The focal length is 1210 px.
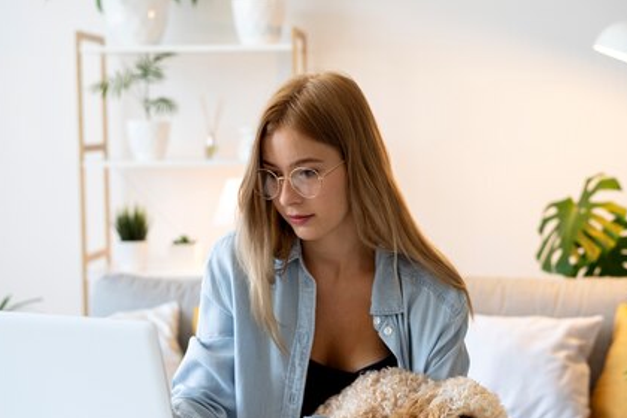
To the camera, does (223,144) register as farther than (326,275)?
Yes

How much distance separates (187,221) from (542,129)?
135 cm

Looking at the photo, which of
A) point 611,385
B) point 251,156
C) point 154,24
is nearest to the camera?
point 251,156

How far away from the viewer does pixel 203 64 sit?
14.7 feet

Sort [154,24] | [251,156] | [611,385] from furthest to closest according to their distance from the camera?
[154,24], [611,385], [251,156]

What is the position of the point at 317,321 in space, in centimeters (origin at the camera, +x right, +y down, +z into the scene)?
(1, 20, 212)

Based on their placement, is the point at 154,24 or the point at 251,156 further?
the point at 154,24

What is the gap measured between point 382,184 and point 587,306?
1.62 m

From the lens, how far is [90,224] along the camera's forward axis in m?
4.62

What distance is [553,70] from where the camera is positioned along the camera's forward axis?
422 cm

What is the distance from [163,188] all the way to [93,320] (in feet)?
10.2

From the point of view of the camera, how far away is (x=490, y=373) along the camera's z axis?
11.0ft

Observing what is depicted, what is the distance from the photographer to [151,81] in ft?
14.6

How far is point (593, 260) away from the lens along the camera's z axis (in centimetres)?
380

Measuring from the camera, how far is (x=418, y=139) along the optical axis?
4321 millimetres

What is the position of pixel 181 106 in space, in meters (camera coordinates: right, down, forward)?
(-0.49, -0.38, 4.49)

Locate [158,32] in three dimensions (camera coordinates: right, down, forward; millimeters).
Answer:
(-534, -612, 4222)

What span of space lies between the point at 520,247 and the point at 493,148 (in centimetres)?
36

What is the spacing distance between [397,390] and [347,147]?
44cm

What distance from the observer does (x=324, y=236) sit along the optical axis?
2.13 metres

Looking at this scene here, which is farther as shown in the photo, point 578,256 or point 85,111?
point 85,111

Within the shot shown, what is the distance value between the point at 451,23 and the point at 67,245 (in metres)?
1.67

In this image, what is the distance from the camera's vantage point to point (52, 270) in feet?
15.2
